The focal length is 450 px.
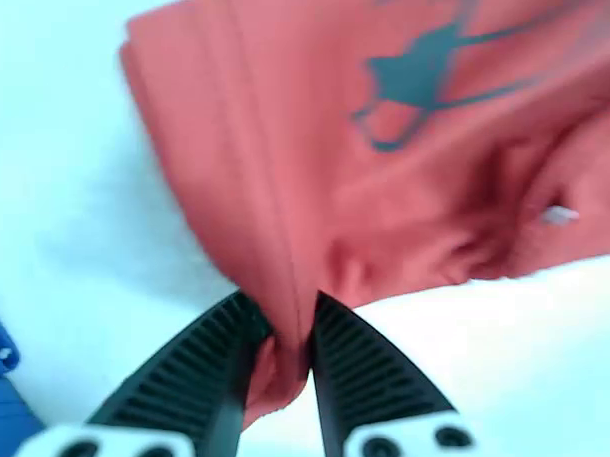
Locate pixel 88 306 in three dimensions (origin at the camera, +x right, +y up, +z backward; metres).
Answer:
(-0.101, -0.036, -0.212)

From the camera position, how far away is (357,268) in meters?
0.191

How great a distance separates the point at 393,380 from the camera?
3.59 inches

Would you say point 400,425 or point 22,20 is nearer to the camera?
point 400,425

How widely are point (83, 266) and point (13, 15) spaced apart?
0.101 metres

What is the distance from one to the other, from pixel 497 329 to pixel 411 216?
0.277ft

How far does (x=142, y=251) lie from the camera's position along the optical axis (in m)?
0.198

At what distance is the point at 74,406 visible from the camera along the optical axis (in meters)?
0.243

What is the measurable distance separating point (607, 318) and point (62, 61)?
261mm

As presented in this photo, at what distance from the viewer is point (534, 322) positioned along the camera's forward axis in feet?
0.723

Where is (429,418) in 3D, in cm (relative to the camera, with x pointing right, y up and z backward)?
(2.2, -3.3, -7.9)

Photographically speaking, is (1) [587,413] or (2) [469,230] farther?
(1) [587,413]

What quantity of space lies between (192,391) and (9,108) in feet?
0.454

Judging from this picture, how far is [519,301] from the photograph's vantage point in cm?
21.4

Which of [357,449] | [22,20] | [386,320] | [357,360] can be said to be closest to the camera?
[357,449]

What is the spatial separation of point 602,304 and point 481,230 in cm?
8.4

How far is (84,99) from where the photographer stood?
165 millimetres

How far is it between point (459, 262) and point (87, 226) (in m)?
0.158

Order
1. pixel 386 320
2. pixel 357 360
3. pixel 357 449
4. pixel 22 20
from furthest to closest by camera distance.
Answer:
pixel 386 320 > pixel 22 20 > pixel 357 360 > pixel 357 449

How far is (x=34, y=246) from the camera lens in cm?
19.6

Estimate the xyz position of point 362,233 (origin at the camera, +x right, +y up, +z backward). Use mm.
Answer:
(24, -2, -185)

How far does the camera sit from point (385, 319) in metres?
0.218

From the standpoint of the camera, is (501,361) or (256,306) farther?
(501,361)
